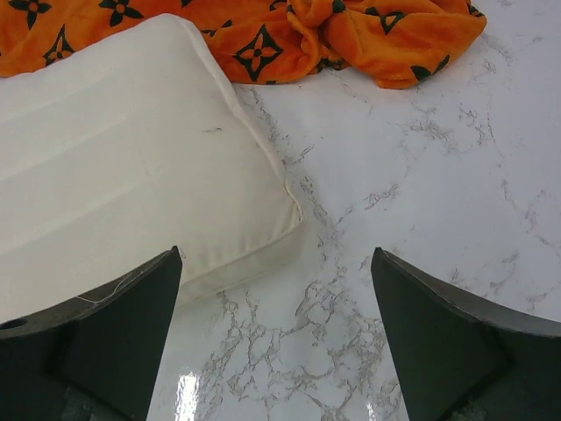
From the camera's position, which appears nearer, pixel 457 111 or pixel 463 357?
pixel 463 357

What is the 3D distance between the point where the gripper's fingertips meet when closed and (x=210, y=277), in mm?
90

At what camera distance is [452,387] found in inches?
3.26

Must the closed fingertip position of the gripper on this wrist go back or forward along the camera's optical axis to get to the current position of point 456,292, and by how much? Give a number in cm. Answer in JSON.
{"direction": "back", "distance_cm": 5.2}

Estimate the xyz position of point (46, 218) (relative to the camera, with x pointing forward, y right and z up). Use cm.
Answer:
(23.8, -16.2, -0.5)

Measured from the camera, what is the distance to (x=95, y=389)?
0.271 ft

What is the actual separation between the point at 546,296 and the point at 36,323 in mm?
320

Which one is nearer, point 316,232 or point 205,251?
point 205,251

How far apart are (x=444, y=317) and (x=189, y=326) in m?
0.228

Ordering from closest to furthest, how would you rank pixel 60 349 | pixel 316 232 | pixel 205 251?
pixel 60 349
pixel 205 251
pixel 316 232

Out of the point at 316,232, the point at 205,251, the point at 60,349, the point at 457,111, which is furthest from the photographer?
the point at 457,111

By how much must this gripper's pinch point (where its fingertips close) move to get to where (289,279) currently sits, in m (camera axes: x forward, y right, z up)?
(0.135, 0.011, -0.036)

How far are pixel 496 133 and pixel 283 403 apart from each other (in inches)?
12.40

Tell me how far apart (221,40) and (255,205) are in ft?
0.885

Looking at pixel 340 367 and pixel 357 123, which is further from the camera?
pixel 357 123

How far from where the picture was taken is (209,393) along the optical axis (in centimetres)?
24.9

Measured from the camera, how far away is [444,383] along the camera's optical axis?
8.6 centimetres

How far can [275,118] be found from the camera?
1.213 feet

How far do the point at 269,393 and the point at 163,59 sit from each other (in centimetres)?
29.4

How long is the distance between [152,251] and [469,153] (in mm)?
296

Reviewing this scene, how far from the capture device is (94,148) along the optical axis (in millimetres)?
263

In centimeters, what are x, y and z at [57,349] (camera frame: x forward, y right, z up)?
(6.8, -4.5, -2.8)

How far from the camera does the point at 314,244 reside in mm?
297

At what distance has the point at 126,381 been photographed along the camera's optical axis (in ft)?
0.323

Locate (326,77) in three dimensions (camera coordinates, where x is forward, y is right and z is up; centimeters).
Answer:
(39.3, 5.5, 15.4)

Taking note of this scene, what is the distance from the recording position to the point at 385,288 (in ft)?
0.443

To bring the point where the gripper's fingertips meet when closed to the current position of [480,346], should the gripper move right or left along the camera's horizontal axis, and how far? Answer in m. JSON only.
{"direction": "right", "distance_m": 0.044}
